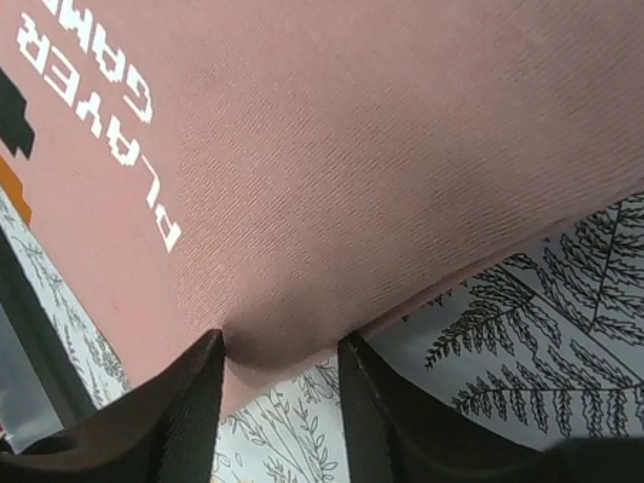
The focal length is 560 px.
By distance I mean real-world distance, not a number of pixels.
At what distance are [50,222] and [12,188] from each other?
0.99 inches

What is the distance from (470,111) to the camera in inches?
3.37

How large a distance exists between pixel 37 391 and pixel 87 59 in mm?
436

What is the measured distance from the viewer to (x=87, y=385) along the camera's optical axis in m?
0.357

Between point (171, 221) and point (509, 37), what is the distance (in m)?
0.098

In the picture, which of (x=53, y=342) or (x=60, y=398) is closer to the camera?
(x=53, y=342)

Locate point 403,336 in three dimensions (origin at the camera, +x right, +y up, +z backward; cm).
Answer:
(2.0, -2.3, -13.7)

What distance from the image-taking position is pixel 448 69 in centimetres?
8.5

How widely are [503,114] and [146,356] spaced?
14.8 cm

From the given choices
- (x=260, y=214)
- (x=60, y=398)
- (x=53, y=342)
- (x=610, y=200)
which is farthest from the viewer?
(x=60, y=398)

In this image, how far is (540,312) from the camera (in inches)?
4.28

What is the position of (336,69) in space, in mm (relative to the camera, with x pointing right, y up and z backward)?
(2, 30, -98)

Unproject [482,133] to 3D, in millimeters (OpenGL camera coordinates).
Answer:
(24, 16, -86)

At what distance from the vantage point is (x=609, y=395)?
0.341ft

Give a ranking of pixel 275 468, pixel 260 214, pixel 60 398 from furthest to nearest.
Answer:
pixel 60 398
pixel 275 468
pixel 260 214

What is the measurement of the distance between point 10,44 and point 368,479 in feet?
0.534

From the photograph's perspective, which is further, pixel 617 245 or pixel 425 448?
pixel 617 245

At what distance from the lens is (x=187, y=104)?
0.127m

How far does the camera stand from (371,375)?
10.7 cm

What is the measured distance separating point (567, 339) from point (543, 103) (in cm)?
4.9

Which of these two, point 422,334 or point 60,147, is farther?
point 60,147

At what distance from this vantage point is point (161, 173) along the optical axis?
14.2cm

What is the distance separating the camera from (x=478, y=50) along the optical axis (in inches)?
3.20
